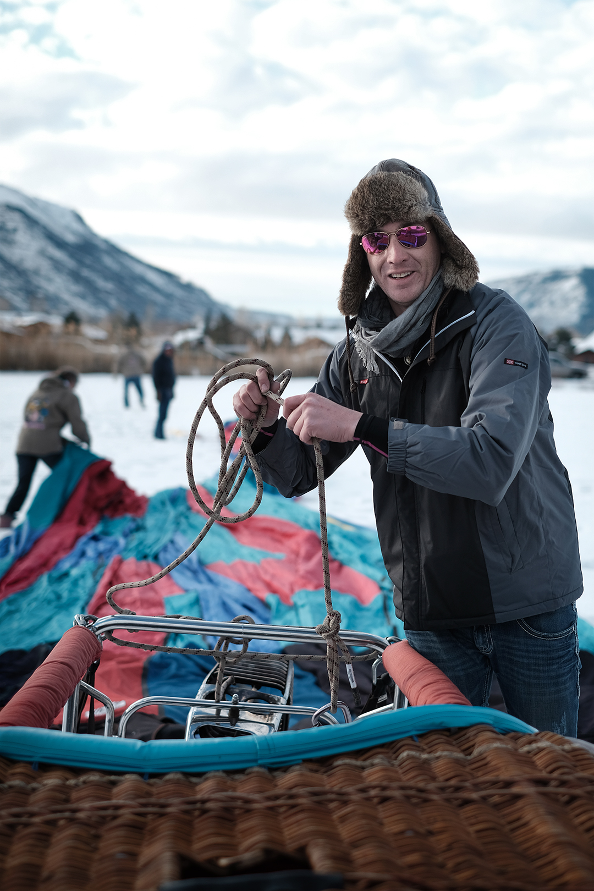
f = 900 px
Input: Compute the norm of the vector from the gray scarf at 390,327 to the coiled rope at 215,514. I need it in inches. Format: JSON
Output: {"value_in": 22.5}
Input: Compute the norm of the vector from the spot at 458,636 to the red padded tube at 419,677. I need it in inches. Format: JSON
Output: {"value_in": 11.1}
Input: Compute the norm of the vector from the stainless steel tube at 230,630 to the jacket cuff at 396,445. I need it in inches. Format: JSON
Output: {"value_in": 24.6}
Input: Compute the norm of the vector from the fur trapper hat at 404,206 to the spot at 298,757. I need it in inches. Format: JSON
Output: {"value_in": 47.8}
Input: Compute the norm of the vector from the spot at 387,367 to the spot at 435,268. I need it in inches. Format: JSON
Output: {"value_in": 10.3}
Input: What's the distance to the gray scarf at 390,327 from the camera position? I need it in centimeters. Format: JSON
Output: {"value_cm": 200.1}
